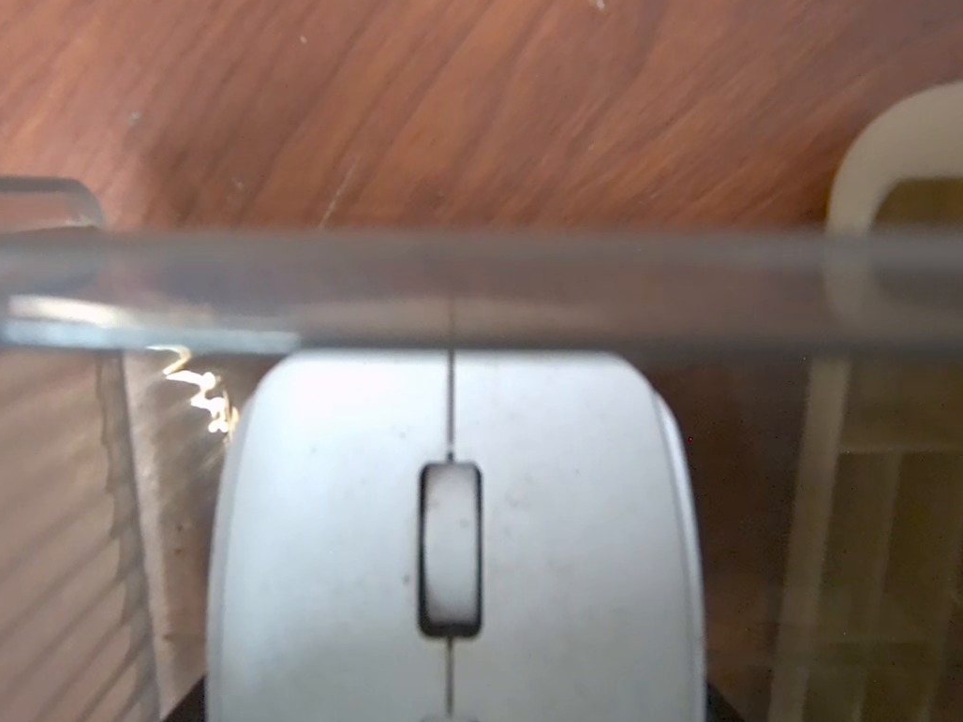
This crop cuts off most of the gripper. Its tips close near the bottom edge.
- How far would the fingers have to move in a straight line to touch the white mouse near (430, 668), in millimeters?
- Estimated at 37mm.
